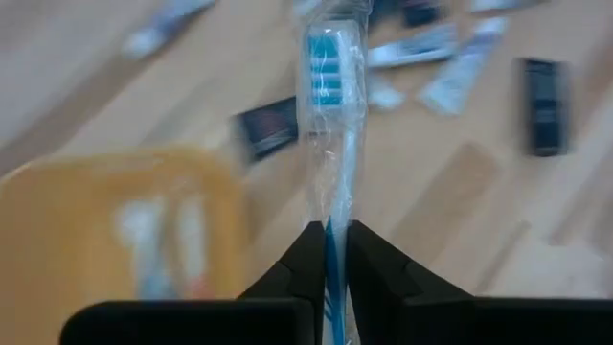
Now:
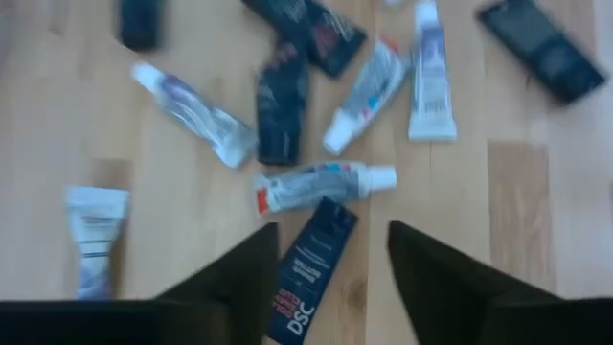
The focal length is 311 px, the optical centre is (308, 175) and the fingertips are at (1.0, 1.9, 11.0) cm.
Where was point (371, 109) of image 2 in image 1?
[408, 55]
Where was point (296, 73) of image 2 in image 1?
out of view
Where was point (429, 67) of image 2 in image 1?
[466, 58]
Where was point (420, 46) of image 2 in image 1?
[471, 43]
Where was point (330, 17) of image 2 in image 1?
out of view
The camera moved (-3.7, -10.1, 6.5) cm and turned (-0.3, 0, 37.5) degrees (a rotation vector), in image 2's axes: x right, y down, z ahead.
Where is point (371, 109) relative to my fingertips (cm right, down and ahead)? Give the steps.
Same point in image 1: (408, 55)
Lens distortion: small
Without the rotation = (408, 55) rotated by (0.3, 0, -37.5) degrees = (314, 17)
Parallax in y = 17 - 109 = -92 px
Pixels from centre = 17 - 175 = -158 px
Depth = (focal length · move down - pixels from centre · move ahead) / parallax = (311 · (-10.1) - (-158) · 6.5) / (-92) = (-3141.1 - (-1027)) / (-92) = -2114.1 / (-92) = 23.0 cm
Right of the camera = (x - centre x) · depth / focal length = (371 - 308) · 23.0 / 311 = 4.7 cm
Down from the camera = (y - centre y) · depth / focal length = (109 - 175) · 23.0 / 311 = -4.9 cm
Offset = (right, down, depth) - fingertips = (4.7, -4.9, 23.0) - (1.0, 1.9, 11.0) = (3.7, -6.8, 12.0) cm
Would closing now pinch that exact spot? no
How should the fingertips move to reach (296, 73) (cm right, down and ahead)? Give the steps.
Same point in image 1: out of view, so can't triangulate
Depth ≈ 22.1 cm
Right of the camera = (x - centre x) · depth / focal length = (296 - 308) · 22.1 / 311 = -0.9 cm
Down from the camera = (y - centre y) · depth / focal length = (73 - 175) · 22.1 / 311 = -7.2 cm
Offset = (right, down, depth) - fingertips = (-0.9, -7.2, 22.1) - (1.0, 1.9, 11.0) = (-1.9, -9.1, 11.1) cm
Would closing now pinch that exact spot? no
